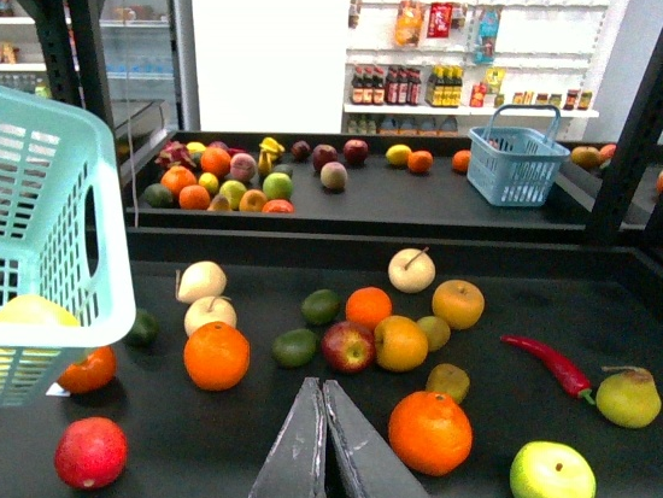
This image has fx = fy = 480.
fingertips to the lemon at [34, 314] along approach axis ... 28 cm
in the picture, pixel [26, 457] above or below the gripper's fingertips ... below
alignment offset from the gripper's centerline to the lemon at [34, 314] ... left by 23 cm, down by 16 cm
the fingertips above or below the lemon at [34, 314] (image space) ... below
